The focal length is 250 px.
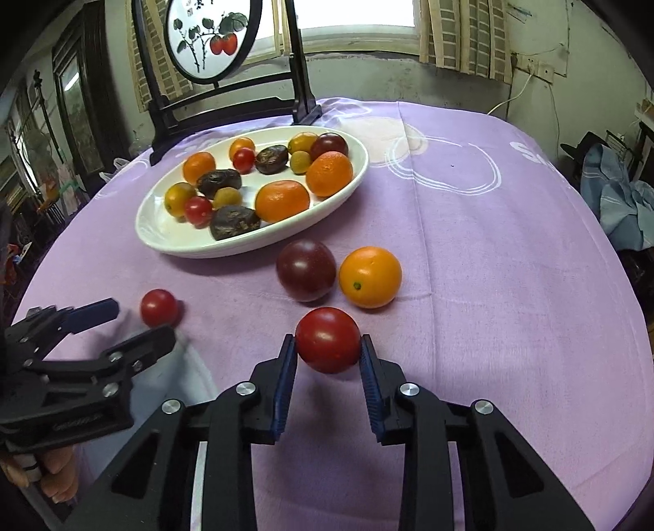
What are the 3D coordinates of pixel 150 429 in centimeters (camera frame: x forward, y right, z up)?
(5.0, -5.3, -4.5)

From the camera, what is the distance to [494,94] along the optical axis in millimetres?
619

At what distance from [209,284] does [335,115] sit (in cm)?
38.8

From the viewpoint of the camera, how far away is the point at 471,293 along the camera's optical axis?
15.2 cm

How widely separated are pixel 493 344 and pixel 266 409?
134 millimetres

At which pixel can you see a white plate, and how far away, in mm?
(184, 249), 156 mm

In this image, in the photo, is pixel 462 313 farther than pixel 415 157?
No

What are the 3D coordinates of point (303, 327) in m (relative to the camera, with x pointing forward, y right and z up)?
(0.115, -0.012, -0.023)

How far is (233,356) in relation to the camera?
5.67 inches

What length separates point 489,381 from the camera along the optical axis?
0.375 feet

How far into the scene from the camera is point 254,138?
12.36 inches

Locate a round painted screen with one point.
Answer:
(213, 36)

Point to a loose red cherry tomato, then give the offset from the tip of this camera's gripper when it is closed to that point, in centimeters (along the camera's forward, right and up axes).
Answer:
(160,306), offset (1.5, -11.7, 1.7)

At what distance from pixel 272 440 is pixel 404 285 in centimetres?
13.0

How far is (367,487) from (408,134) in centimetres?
38.3

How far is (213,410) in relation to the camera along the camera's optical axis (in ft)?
0.206

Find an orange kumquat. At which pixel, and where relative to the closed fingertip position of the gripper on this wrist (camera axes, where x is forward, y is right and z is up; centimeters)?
[370, 277], offset (0.8, 2.2, 3.7)

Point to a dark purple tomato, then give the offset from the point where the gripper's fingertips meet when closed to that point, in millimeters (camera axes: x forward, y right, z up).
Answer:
(305, 269), offset (16, -14, 42)

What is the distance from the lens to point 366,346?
10.9cm

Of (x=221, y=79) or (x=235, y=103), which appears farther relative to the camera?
(x=235, y=103)

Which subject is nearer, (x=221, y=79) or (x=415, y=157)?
(x=415, y=157)

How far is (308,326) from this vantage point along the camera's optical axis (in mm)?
113
